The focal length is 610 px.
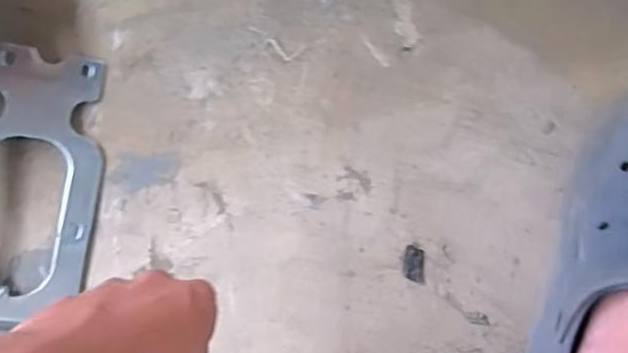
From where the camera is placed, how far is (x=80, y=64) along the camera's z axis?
0.518 metres

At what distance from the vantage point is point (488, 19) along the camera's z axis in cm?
46.9

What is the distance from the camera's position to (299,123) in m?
0.486

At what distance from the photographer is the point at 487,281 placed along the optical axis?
43.7 centimetres

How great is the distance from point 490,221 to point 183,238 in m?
0.238

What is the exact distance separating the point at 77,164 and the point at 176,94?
93 millimetres

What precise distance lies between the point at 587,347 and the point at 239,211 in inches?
10.69

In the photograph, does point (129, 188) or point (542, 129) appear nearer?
point (542, 129)

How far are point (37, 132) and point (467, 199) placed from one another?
33.9 centimetres

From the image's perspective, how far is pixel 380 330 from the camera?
449 millimetres

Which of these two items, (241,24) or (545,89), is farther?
(241,24)

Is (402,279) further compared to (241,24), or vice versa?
(241,24)

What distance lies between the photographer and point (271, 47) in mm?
495

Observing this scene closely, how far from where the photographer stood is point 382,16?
0.479 meters

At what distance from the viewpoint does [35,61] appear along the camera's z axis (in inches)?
20.32

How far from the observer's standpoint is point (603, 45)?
443mm

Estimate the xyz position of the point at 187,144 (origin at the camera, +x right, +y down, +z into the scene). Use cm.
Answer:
(-9.8, -2.5, 49.9)

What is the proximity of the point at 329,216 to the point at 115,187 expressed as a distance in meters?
0.172

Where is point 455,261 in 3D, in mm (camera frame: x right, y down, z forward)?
(106, 64, 444)

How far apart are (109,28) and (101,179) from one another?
125 mm

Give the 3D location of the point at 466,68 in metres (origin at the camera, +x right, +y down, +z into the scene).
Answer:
(0.120, -0.085, 0.466)
